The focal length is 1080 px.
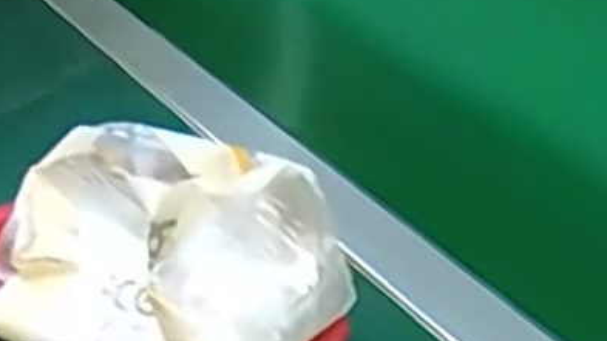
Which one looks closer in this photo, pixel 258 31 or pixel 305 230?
pixel 305 230

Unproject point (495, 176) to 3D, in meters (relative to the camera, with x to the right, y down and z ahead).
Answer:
(0.274, 0.009, 1.559)

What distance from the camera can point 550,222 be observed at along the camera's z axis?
1468 mm

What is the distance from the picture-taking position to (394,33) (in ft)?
5.142

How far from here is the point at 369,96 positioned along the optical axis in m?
1.622

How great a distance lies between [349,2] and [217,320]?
3.882ft

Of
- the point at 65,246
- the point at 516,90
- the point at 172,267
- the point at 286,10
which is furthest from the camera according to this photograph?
the point at 286,10

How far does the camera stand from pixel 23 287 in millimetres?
502

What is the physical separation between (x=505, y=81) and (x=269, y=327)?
43.32 inches

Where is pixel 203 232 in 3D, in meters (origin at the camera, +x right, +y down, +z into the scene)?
(-0.040, 0.025, 0.430)

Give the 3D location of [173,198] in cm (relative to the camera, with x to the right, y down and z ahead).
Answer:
(-5.1, 1.1, 42.4)

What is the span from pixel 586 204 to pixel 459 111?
24.4 cm

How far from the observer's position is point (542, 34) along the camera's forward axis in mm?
1366

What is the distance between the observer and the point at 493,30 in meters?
1.430

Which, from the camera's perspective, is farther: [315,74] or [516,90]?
[315,74]

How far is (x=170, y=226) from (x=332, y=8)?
3.892ft

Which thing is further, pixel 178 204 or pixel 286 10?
pixel 286 10

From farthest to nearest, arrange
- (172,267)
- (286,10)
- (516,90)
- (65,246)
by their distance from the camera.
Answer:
(286,10) > (516,90) > (65,246) > (172,267)

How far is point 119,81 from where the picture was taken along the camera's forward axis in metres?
0.790

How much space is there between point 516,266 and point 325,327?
114.3cm

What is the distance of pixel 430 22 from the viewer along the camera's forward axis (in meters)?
1.529

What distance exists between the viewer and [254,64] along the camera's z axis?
167.8 cm

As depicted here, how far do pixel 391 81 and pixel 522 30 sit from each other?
0.262 metres
